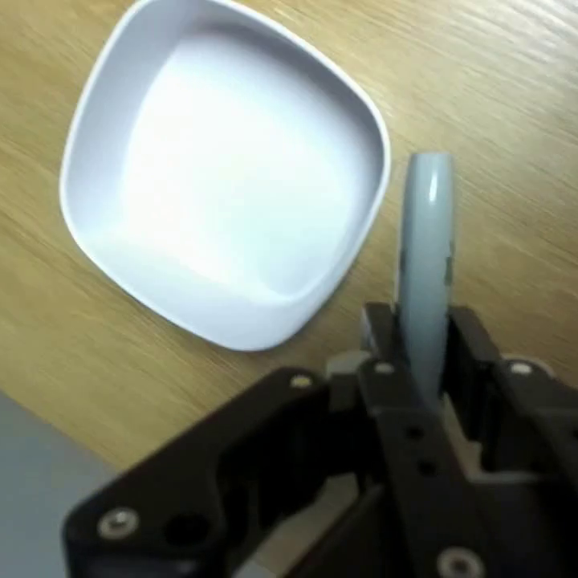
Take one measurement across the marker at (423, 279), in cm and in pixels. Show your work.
Actual size ~ 1.3 cm
Edges: (397, 278), (450, 281)
Apparent size = sqrt((450 - 397)**2 + (281 - 278)**2) = 53 px
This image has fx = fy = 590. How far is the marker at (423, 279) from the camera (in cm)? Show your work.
Depth = focal length * actual size / apparent size = 590 * 1.3 / 53 = 14.5 cm
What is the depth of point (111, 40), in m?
0.340
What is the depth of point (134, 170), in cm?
40.1
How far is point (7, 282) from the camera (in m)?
0.455
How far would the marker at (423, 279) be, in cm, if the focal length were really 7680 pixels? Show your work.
Depth = focal length * actual size / apparent size = 7680 * 1.3 / 53 = 188.4 cm
